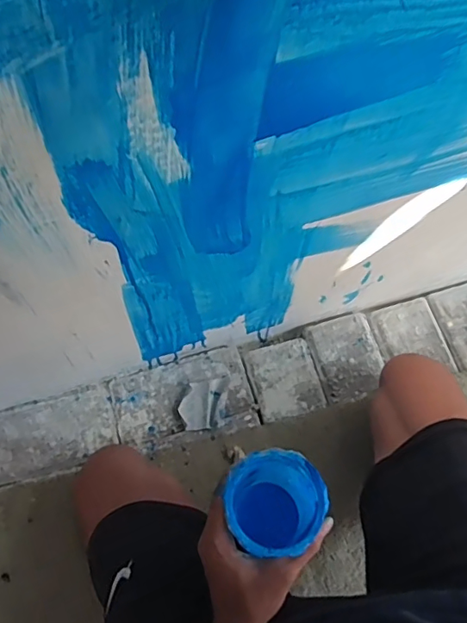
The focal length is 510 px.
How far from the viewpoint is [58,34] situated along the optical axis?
0.285 m

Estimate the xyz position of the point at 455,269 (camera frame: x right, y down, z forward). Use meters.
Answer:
(0.371, -0.071, 0.852)

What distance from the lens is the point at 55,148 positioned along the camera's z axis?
0.358 metres

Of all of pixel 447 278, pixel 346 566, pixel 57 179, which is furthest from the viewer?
pixel 447 278

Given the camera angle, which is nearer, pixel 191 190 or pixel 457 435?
pixel 191 190

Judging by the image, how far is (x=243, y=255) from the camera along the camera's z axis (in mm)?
571

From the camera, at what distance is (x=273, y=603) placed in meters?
0.442

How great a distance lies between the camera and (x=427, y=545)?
1.742ft

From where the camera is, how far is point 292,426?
0.774m

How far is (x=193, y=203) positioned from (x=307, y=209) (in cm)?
12.8

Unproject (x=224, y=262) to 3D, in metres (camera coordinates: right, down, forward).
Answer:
(-0.010, -0.055, 0.570)

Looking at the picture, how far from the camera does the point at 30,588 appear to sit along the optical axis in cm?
68.2

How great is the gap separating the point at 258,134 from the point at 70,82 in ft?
0.487

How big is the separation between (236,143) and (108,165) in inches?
3.99

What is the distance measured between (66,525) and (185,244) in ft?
1.513

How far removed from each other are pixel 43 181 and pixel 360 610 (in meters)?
0.448

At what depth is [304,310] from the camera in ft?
2.645

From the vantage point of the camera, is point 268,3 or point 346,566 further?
point 346,566

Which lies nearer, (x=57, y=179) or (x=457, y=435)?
(x=57, y=179)

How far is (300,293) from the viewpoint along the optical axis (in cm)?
79.1

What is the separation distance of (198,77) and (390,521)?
486 millimetres

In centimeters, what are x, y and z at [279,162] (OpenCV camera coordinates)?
(4.0, -12.8, 43.8)

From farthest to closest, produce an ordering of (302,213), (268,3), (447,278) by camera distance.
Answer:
(447,278)
(302,213)
(268,3)
